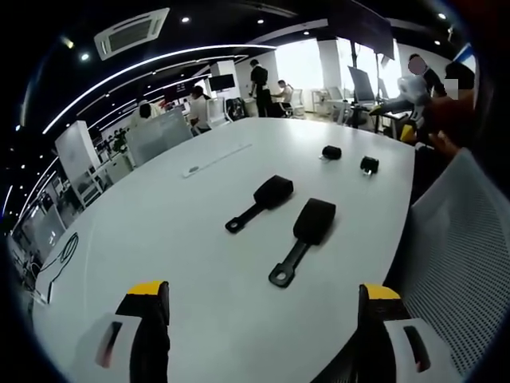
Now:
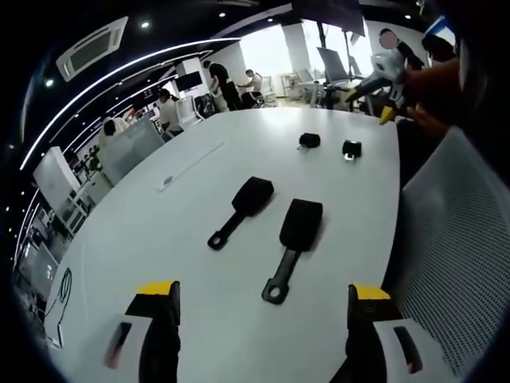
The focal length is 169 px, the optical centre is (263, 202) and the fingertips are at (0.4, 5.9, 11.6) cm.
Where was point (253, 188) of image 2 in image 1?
[274, 185]
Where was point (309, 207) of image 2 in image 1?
[323, 207]
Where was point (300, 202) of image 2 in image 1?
[315, 201]
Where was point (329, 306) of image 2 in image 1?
[331, 296]
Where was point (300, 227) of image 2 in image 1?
[313, 224]
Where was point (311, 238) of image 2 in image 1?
[321, 234]
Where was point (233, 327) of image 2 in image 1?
[236, 304]
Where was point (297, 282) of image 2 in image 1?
[304, 270]
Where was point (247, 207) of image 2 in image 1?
[266, 201]
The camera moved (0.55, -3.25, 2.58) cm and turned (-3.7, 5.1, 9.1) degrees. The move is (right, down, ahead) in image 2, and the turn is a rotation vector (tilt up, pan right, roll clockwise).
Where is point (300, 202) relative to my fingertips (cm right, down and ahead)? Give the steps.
Match in image 1: (315, 201)
Lens distortion: small
Without the rotation = (315, 201) rotated by (3.7, -5.1, -9.1) degrees = (298, 183)
Shift in y = 183 − 202 = -19 px
Pixels from centre = 183 − 202 = -19 px
Depth = (focal length × move down − pixels from centre × move ahead) ÷ shift = (169 × (-3.25) − (-19) × 2.58) ÷ (-19) = (-549.25 − (-49.02)) ÷ (-19) = -500.23 ÷ (-19) = 26.3 cm
Right of the camera = (x − centre x) × depth ÷ focal length = (300 − 263) × 26.3 ÷ 169 = 5.8 cm
Down from the camera = (y − centre y) × depth ÷ focal length = (202 − 202) × 26.3 ÷ 169 = 0.0 cm
From the fingertips = (right, down, depth) − fingertips = (5.8, 0.0, 26.3) − (0.4, 5.9, 11.6) = (5.4, -5.9, 14.7) cm
Between the fingers? no
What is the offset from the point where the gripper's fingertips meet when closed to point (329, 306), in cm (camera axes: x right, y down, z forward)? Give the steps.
Match in image 1: (331, 296)
Lens distortion: too large to triangulate
Depth ≈ 17.0 cm
Right of the camera ≈ 8.3 cm
Down from the camera ≈ 13.1 cm
From the fingertips = (right, down, depth) − fingertips = (8.3, 13.1, 17.0) − (0.4, 5.9, 11.6) = (7.9, 7.2, 5.4) cm
Between the fingers? no
